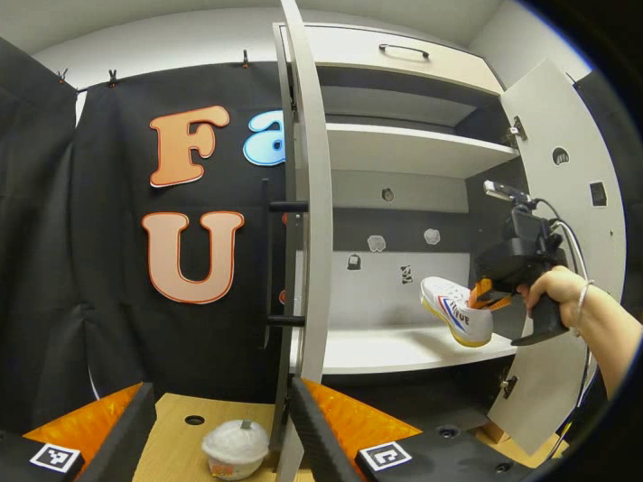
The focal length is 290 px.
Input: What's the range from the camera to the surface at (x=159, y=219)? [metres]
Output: 0.776 metres
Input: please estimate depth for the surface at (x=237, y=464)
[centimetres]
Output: 35.0 centimetres
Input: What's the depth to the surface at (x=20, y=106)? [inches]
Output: 16.9 inches
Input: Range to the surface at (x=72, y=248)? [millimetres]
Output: 714 millimetres
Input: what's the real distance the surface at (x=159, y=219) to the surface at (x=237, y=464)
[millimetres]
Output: 778 millimetres
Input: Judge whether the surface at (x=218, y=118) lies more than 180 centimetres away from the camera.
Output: no
